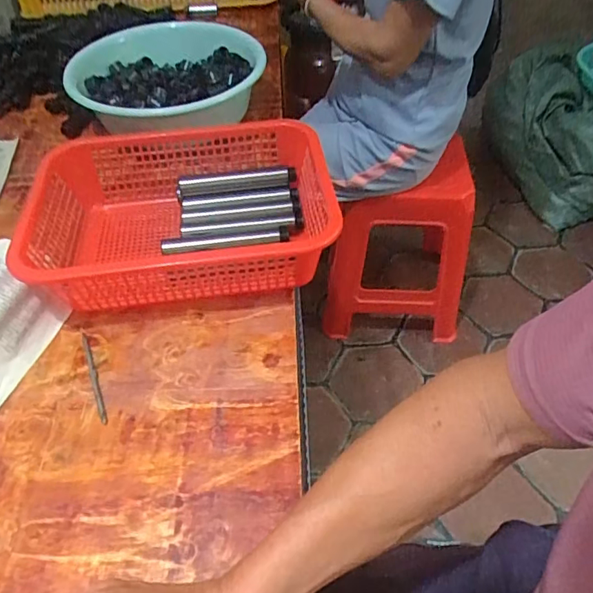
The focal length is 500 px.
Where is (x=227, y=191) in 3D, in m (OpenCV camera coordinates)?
(-0.090, -0.136, 0.642)

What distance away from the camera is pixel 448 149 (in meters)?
1.06

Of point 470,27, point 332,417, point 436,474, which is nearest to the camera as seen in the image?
point 436,474

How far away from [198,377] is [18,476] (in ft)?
0.57

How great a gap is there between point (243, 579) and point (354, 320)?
1027 millimetres

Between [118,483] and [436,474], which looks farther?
[118,483]

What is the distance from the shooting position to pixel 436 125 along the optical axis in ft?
3.03

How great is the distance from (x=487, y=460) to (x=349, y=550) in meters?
0.12

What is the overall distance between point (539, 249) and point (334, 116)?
2.926ft

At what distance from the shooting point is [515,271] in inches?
57.82

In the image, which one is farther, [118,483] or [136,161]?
[136,161]

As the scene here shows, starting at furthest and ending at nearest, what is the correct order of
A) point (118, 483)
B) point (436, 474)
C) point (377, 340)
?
1. point (377, 340)
2. point (118, 483)
3. point (436, 474)

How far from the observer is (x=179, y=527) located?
0.40m

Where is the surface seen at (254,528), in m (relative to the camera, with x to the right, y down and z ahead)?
(-0.034, 0.187, 0.399)

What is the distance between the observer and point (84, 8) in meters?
1.06

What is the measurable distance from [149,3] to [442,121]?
0.69 meters

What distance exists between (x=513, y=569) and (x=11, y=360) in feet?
1.75

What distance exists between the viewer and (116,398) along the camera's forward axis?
48.1 centimetres

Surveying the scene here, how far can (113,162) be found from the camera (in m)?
0.64

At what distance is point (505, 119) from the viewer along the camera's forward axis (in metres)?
1.80

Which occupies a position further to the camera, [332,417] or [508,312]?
[508,312]

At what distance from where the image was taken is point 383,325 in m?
1.34

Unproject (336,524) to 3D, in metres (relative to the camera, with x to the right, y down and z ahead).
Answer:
(0.028, 0.156, 0.339)
